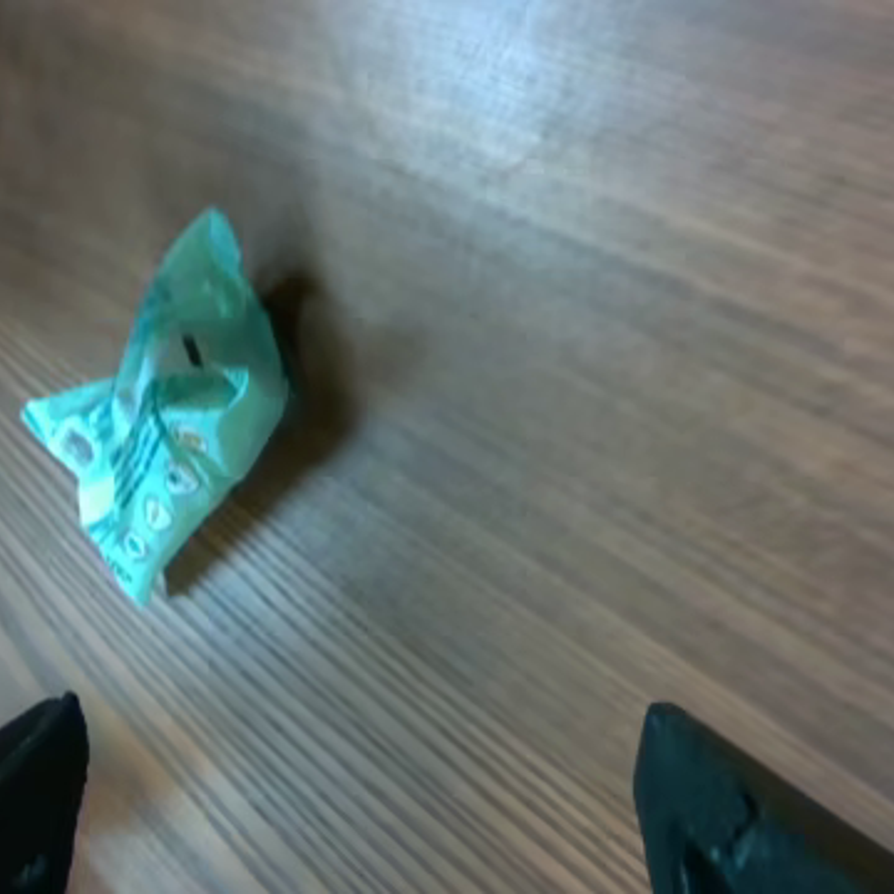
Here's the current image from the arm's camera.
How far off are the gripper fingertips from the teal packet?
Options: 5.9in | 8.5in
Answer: 5.9in
